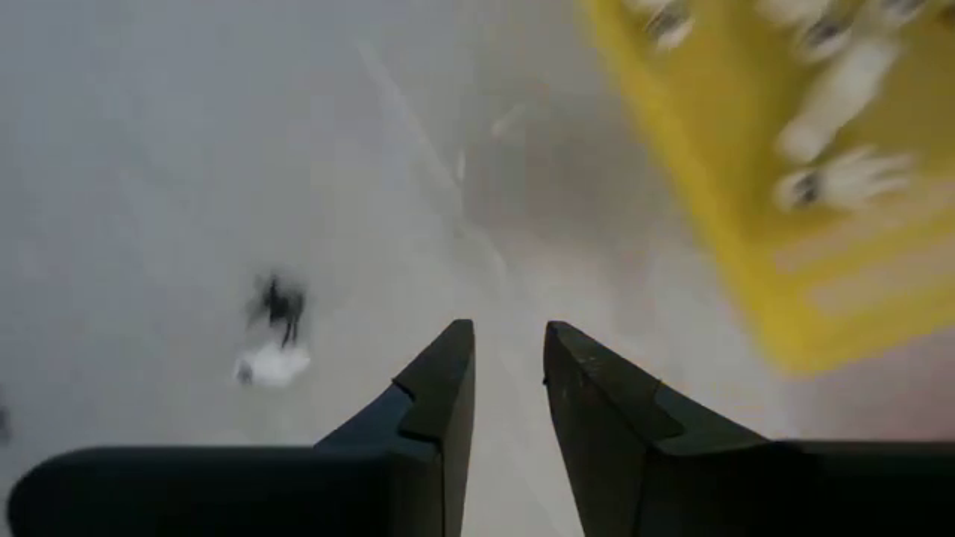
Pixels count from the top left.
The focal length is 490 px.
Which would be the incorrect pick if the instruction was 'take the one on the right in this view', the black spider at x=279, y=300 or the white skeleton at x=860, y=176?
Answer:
The black spider
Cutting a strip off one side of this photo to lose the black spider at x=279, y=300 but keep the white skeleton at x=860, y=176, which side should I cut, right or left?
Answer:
Left
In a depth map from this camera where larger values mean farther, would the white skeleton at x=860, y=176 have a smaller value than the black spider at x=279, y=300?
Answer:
Yes
